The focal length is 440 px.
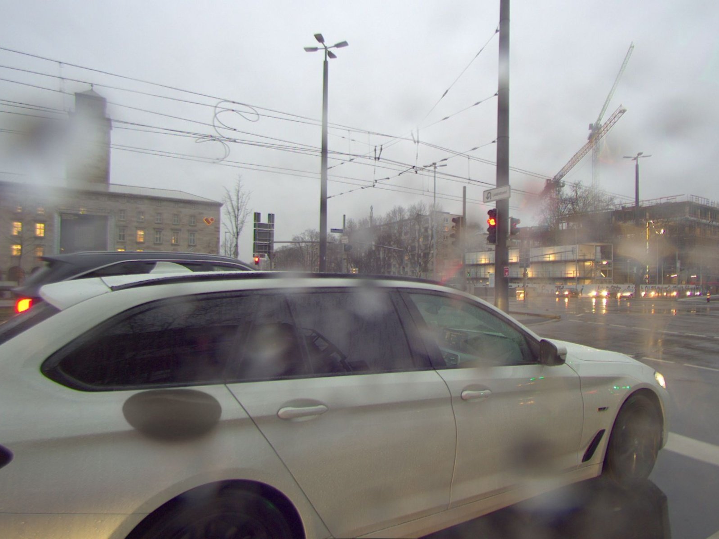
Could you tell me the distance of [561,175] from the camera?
1334 cm

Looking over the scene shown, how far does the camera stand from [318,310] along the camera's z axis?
2287mm

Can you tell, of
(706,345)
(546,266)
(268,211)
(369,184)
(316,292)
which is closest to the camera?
(316,292)

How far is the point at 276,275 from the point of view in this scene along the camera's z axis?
230 cm

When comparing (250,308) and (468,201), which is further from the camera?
(468,201)

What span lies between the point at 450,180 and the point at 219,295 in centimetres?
1347

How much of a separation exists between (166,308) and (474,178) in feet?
45.4

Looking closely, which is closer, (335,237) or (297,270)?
(297,270)

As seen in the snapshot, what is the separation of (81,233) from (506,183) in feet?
156

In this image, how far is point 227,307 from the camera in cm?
207

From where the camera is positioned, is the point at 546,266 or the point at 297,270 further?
the point at 546,266

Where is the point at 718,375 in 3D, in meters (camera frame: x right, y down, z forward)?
(5.69, 1.61, 6.77)

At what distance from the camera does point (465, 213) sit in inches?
580

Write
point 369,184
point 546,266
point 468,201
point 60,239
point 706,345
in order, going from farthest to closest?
point 546,266 > point 60,239 > point 369,184 > point 468,201 > point 706,345

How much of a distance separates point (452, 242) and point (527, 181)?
3.26 metres

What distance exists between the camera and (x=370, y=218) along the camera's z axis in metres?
23.3

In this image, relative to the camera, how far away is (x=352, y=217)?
23.2 meters

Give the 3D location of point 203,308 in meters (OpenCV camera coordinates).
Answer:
(-0.72, 0.17, 2.07)

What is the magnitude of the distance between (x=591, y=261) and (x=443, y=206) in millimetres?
70928

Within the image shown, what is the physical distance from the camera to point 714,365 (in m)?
7.11

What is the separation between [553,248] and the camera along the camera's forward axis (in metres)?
77.0

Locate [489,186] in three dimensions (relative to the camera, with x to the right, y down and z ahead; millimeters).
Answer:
(4304, -2643, 14508)

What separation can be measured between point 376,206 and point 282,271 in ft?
69.5
